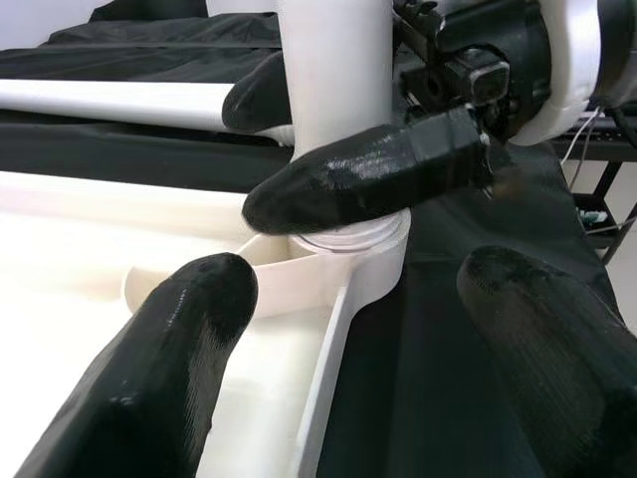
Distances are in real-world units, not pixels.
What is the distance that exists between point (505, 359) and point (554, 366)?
16 mm

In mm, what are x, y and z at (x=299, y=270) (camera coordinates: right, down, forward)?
(-7, 13, 164)

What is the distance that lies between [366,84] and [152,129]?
0.25 metres

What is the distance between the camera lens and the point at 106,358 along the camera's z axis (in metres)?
0.06

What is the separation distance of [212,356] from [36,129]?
358mm

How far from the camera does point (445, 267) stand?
0.684 feet

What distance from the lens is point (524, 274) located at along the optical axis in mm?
79

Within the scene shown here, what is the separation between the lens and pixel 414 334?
17.8 cm

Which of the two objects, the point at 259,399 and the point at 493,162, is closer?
the point at 493,162

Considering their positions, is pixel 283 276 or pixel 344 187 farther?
pixel 283 276

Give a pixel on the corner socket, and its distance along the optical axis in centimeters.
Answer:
(348, 245), 16.2 centimeters

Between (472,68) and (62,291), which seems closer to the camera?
(472,68)

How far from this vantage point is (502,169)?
111mm

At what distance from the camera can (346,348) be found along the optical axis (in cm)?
17.5

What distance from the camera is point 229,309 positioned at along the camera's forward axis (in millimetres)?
85

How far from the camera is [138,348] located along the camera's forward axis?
6.0cm

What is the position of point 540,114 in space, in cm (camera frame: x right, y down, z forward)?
(7.2, -4.0, 12.9)
